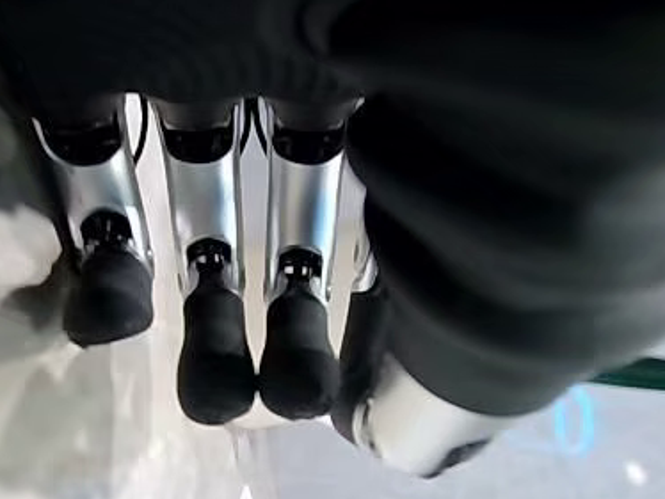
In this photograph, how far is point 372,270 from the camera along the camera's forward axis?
4.28 inches

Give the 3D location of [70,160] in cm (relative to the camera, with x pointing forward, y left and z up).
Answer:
(11.2, 5.3, 1.8)

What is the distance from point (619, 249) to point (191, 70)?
56 mm

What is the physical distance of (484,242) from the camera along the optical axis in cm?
6.9

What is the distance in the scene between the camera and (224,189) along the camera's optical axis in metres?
0.143

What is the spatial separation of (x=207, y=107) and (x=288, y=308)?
1.93 inches

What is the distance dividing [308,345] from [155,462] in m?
0.066

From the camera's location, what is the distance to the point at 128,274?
115 millimetres

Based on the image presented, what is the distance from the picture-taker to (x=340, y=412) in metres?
0.133

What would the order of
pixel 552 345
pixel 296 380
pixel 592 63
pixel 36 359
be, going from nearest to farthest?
pixel 592 63 → pixel 552 345 → pixel 36 359 → pixel 296 380

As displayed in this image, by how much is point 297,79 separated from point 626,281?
4.6cm

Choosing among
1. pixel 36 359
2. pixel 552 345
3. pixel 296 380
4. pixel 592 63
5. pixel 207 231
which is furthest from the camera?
pixel 207 231

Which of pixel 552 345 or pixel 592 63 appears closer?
pixel 592 63

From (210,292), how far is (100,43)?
0.250 ft

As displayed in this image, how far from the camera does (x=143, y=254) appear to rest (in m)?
0.127

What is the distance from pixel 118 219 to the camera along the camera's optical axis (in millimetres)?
121

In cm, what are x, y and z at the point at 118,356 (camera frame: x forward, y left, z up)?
(13.4, 5.4, -2.6)

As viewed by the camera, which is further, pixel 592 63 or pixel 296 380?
pixel 296 380

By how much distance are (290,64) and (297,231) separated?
0.069 metres

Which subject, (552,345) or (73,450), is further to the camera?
(73,450)

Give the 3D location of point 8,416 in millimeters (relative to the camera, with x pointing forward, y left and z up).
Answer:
(85, 54, -27)

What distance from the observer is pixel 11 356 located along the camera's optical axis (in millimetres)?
89

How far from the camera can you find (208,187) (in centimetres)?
14.0
